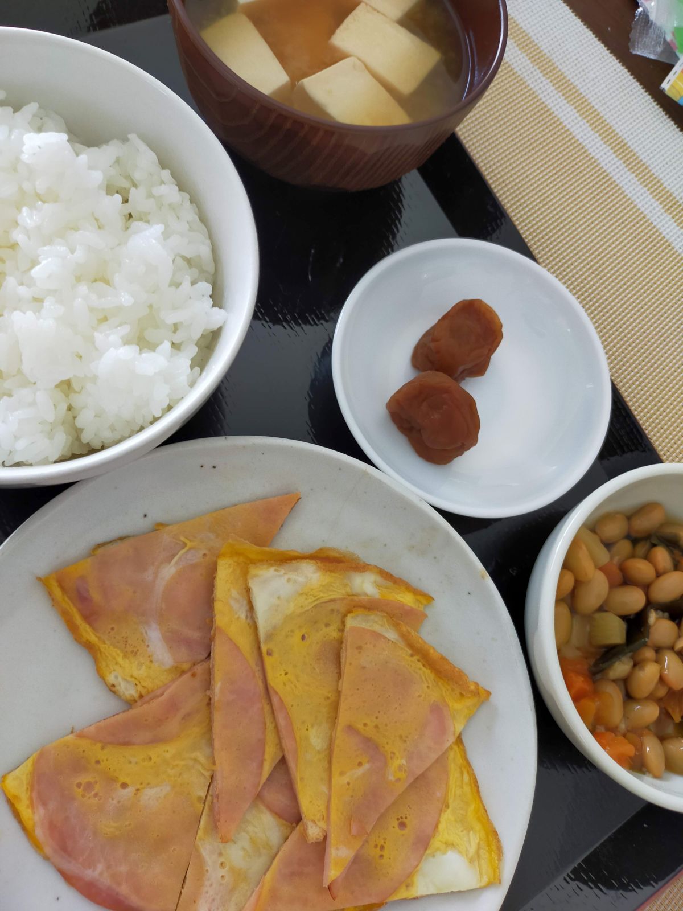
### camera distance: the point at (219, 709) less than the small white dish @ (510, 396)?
Yes.

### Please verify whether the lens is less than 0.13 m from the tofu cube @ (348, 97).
No.

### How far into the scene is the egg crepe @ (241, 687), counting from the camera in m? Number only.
0.290

